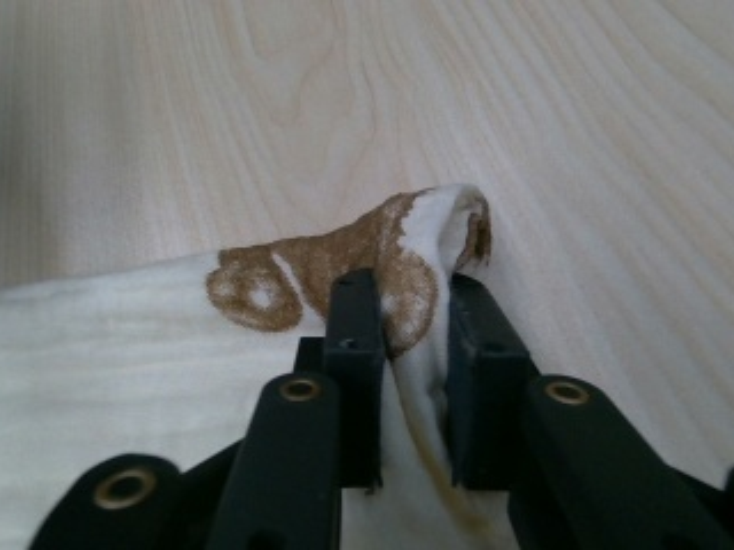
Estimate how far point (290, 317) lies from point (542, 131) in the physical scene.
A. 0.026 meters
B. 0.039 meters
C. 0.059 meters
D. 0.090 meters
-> D.
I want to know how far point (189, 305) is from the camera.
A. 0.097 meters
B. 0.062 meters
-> A.
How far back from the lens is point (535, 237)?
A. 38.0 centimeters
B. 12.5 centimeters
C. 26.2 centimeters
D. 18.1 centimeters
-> B.
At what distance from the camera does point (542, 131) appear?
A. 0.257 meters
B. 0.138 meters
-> B.
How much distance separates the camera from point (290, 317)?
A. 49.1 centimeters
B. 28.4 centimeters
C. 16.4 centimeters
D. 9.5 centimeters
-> D.
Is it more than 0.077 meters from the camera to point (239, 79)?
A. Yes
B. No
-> A.
